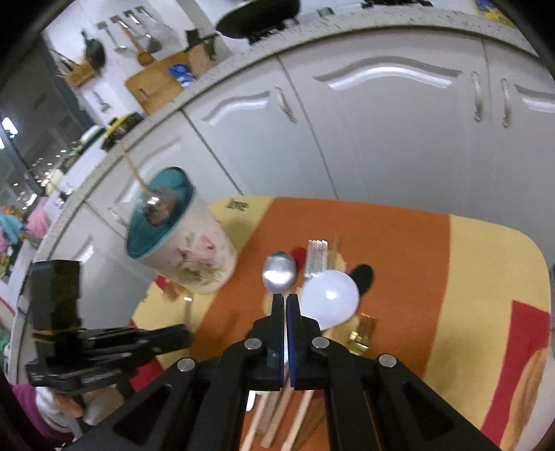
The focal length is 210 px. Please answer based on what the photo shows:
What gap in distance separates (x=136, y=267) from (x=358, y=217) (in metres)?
0.700

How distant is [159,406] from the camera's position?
50mm

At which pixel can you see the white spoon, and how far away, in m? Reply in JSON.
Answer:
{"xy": [330, 300], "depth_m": 0.190}

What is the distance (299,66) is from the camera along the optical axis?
34.4cm

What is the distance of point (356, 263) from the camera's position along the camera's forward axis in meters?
0.216

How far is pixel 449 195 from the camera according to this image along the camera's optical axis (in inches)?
16.15

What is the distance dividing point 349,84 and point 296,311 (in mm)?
459

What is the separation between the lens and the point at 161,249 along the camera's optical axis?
0.642ft

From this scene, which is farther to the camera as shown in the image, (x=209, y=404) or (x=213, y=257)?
(x=213, y=257)

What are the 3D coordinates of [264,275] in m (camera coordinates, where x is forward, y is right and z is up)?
(0.242, -0.018, -0.033)

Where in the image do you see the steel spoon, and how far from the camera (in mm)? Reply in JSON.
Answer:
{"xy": [279, 271], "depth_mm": 232}

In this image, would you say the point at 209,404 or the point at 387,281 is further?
the point at 387,281

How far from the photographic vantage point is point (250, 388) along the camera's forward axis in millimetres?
69

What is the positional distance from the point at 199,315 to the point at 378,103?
1.673 feet

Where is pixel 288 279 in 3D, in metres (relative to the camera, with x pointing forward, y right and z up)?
(0.226, 0.009, -0.035)

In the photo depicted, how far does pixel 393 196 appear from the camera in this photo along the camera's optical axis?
1.756ft

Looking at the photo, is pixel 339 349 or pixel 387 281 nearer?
pixel 339 349

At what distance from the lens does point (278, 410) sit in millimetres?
151

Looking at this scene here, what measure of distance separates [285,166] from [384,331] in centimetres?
60.3
